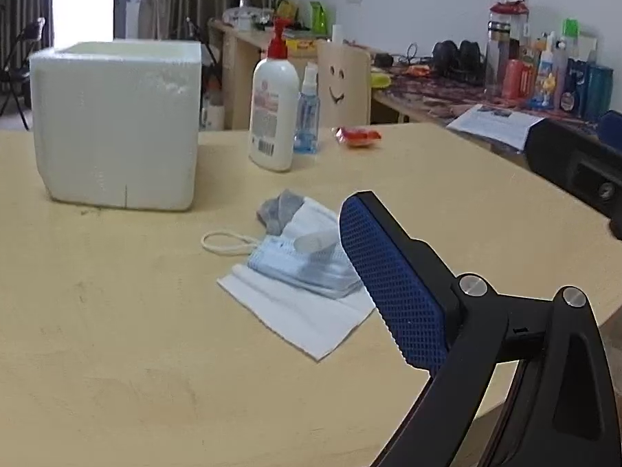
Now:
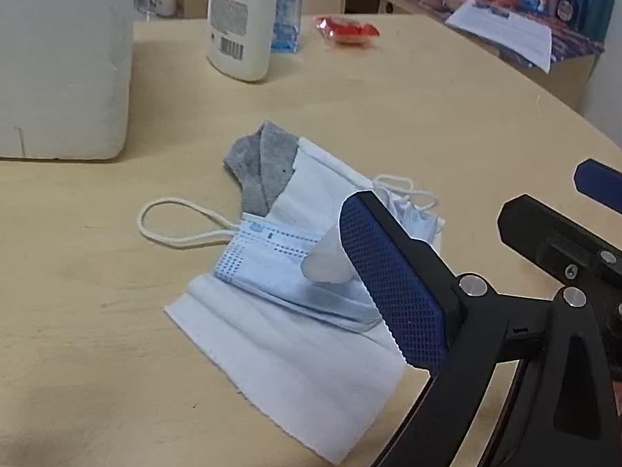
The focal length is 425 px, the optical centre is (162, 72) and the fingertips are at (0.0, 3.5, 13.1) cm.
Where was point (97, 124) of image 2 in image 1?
[178, 186]
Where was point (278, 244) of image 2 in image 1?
[286, 249]
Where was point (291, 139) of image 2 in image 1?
[300, 197]
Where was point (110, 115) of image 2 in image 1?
[186, 182]
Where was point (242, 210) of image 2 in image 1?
[265, 234]
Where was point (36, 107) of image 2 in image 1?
[138, 173]
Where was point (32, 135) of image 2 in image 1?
[133, 192]
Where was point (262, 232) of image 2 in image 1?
[277, 243]
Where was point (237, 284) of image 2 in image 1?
[261, 270]
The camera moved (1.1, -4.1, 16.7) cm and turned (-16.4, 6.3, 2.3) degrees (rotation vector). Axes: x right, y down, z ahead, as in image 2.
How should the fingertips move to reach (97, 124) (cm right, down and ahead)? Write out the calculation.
Match in image 1: (178, 186)
Lens distortion: too large to triangulate
Estimated depth ≈ 27.0 cm
Right of the camera = (x − centre x) × depth ÷ focal length = (97 − 162) × 27.0 ÷ 425 = -4.1 cm
Down from the camera = (y − centre y) × depth ÷ focal length = (124 − 72) × 27.0 ÷ 425 = 3.3 cm
Offset = (right, down, depth) − fingertips = (-4.1, 3.3, 27.0) − (0.0, 3.5, 13.1) = (-4.1, -0.2, 13.9) cm
Between the fingers? no
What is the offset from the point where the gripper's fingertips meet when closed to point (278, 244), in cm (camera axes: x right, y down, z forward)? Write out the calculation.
Match in image 1: (286, 249)
Lens distortion: too large to triangulate
Estimated depth ≈ 20.1 cm
Right of the camera ≈ 6.0 cm
Down from the camera ≈ 8.9 cm
Offset = (right, down, depth) − fingertips = (6.0, 8.9, 20.1) − (0.0, 3.5, 13.1) = (6.0, 5.4, 7.0) cm
Between the fingers? no
